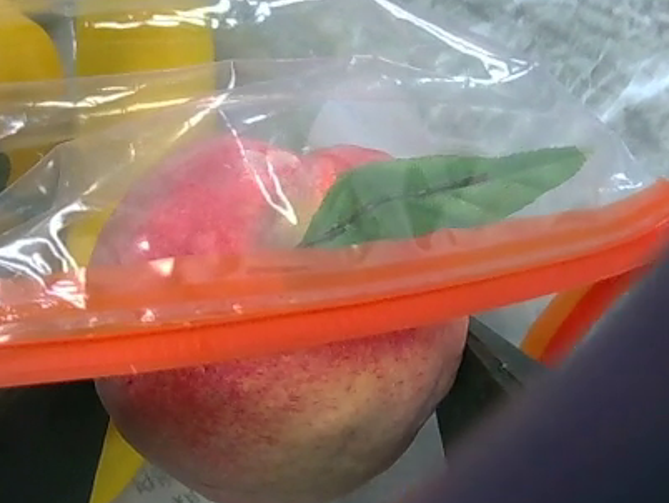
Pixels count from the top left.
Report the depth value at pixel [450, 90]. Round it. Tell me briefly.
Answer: Pixel [450, 90] has a depth from the camera of 21 centimeters.
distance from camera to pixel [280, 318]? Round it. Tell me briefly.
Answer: The estimated depth of pixel [280, 318] from the camera is 9 centimeters.
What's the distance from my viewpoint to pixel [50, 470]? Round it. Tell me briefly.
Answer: Seen from the camera, pixel [50, 470] lies at a depth of 11 centimeters.
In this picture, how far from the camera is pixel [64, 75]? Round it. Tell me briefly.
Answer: Pixel [64, 75] lies at roughly 17 centimeters from the camera.
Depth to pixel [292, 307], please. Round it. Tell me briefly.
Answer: The distance between the lens and pixel [292, 307] is 9 centimeters.
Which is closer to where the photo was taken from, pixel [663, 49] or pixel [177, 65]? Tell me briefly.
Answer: The nearer to the camera, of pixel [663, 49] and pixel [177, 65], is pixel [177, 65].
